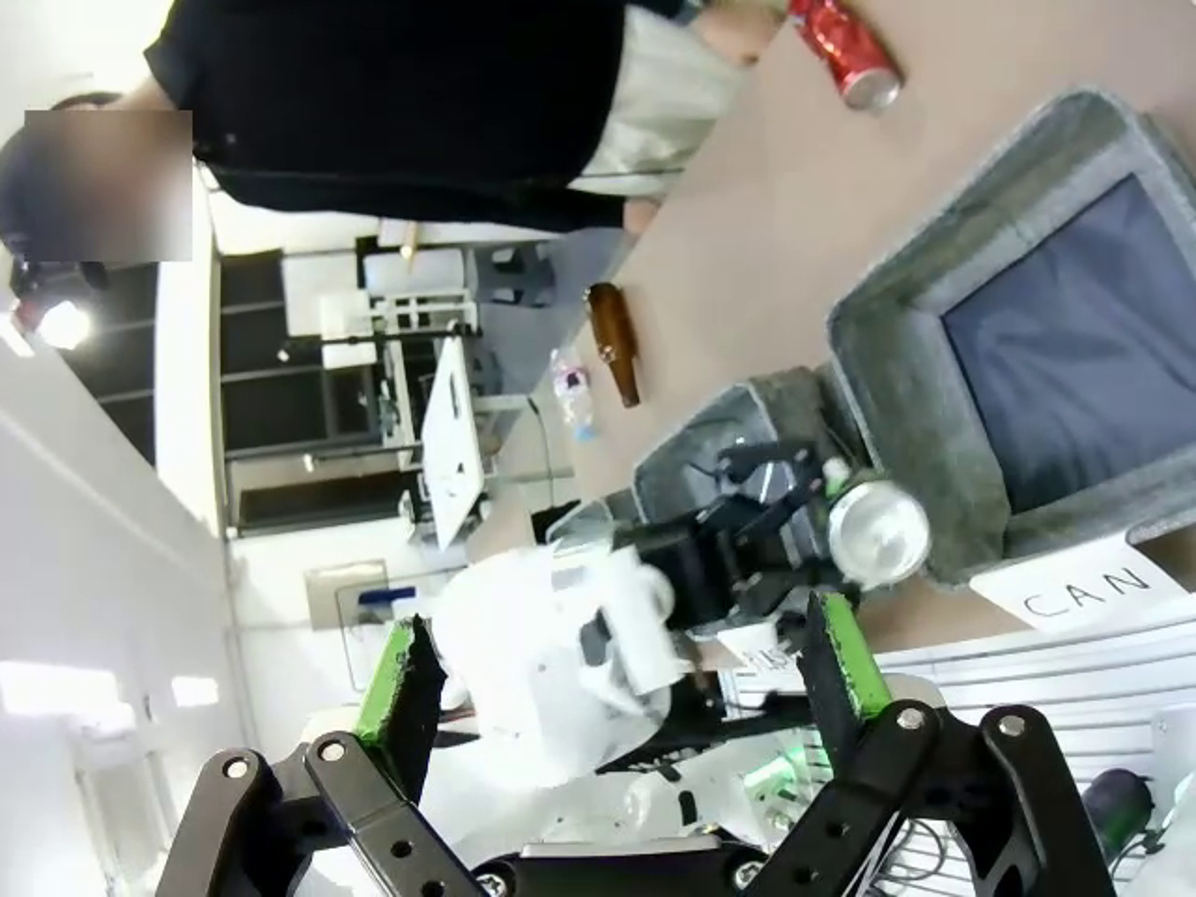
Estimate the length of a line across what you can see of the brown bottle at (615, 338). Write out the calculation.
Physical size ≈ 19.1 cm
Edges: (601, 283), (632, 406)
Size in the image = √((632 − 601)² + (406 − 283)²) = 127 px
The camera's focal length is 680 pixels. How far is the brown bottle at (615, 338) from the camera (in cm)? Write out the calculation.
Distance = focal length × physical size ÷ size in the image = 680 × 19.1 ÷ 127 = 102.3 cm
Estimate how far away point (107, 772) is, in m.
1.997
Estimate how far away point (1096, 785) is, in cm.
46.2
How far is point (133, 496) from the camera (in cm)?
324.8
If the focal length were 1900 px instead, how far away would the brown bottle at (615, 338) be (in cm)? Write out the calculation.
Distance = focal length × physical size ÷ size in the image = 1900 × 19.1 ÷ 127 = 285.7 cm
